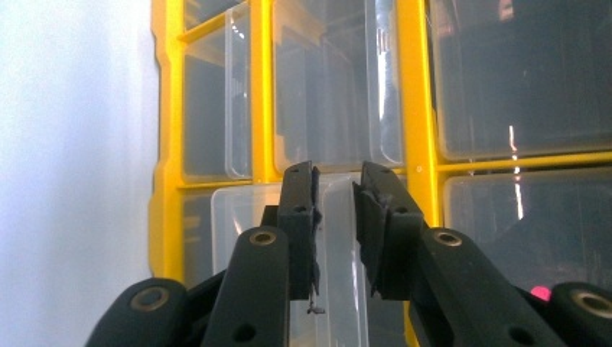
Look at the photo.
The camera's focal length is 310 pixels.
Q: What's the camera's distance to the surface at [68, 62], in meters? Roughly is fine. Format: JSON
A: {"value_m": 0.21}
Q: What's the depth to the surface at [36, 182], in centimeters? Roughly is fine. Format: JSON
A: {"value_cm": 19}
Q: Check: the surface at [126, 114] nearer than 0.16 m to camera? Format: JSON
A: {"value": false}
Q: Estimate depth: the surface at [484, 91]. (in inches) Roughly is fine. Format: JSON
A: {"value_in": 5}
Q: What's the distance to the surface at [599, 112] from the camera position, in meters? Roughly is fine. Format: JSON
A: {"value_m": 0.11}
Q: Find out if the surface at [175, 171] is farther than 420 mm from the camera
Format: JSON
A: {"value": false}
